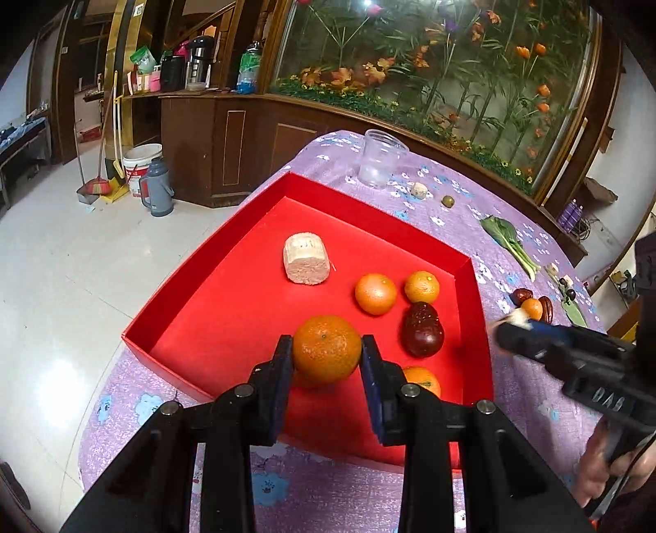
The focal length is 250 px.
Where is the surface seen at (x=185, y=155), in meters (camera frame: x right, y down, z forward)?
(-0.858, -0.730, 1.223)

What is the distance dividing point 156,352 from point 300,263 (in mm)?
120

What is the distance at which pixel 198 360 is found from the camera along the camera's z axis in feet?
0.44

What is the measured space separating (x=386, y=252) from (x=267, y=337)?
164 millimetres

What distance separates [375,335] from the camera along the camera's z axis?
0.623 ft

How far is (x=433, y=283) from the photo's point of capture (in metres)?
0.22

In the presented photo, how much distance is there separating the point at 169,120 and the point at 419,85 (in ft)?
4.66

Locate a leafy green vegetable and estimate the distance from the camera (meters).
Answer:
(509,242), 0.405 meters

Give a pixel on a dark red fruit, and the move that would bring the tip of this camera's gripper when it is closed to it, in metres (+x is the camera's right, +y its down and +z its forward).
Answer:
(422, 334), offset (0.071, 0.009, 0.044)

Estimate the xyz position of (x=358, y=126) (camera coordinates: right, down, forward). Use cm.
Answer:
(16.3, -78.1, 114.2)

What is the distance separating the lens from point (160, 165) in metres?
1.13

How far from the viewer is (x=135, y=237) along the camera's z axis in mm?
1144

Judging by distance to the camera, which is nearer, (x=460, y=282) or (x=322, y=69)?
(x=460, y=282)

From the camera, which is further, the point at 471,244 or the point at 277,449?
the point at 471,244

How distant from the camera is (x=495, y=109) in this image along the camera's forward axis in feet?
3.14

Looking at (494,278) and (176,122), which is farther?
(176,122)

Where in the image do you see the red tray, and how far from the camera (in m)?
[230,246], 0.198 m

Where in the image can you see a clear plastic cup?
(379, 158)

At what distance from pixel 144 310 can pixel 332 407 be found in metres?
0.12

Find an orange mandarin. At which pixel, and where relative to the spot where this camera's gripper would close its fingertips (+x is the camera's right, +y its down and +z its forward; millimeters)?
(327, 349), offset (0, -1, -17)

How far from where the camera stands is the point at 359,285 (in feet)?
0.64

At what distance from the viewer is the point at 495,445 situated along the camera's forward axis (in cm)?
4.7

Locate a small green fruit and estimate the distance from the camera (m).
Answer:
[448, 201], 0.437 m
